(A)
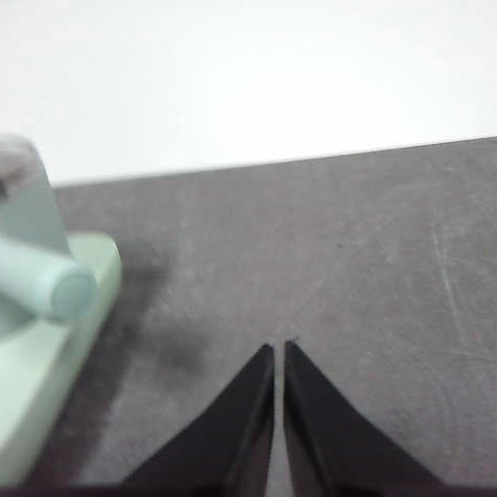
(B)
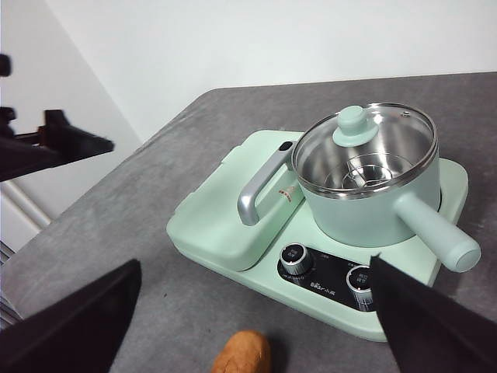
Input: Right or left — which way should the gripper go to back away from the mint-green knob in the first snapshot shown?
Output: Right.
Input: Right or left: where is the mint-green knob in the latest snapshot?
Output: Right.
